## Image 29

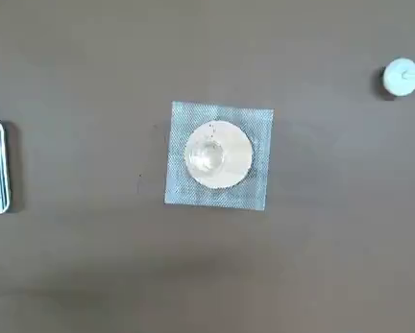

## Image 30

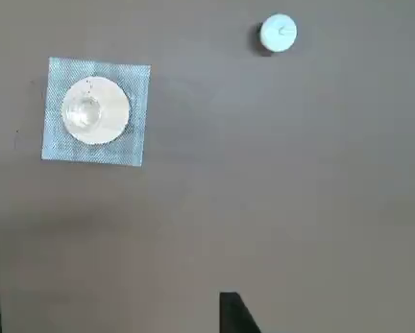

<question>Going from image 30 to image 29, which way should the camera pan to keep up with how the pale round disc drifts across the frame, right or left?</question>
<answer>right</answer>
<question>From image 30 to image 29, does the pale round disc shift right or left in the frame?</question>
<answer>right</answer>
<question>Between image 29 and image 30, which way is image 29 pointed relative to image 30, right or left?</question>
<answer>left</answer>
